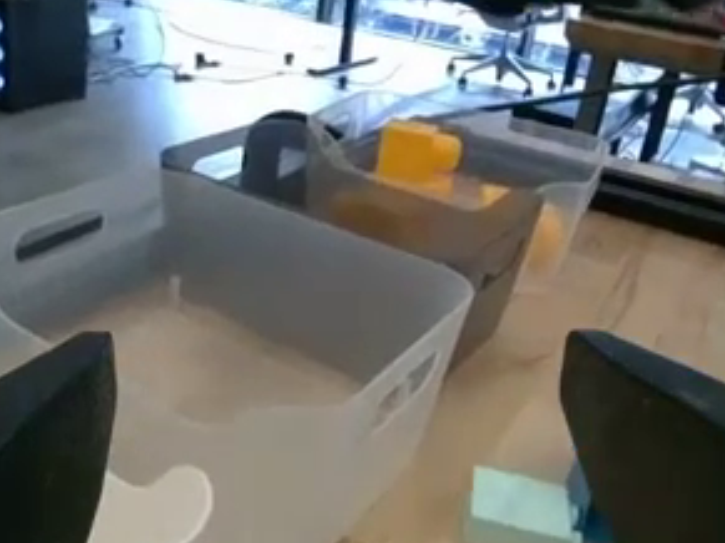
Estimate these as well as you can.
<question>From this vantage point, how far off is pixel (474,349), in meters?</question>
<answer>Roughly 0.470 meters from the viewpoint.</answer>
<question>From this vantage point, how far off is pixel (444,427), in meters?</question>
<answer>Roughly 0.403 meters from the viewpoint.</answer>
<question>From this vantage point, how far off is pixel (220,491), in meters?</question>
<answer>Roughly 0.282 meters from the viewpoint.</answer>
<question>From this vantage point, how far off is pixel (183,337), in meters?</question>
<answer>Roughly 0.434 meters from the viewpoint.</answer>
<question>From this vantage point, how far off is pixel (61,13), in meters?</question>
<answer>Roughly 3.576 meters from the viewpoint.</answer>
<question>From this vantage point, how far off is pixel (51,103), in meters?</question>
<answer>Roughly 3.720 meters from the viewpoint.</answer>
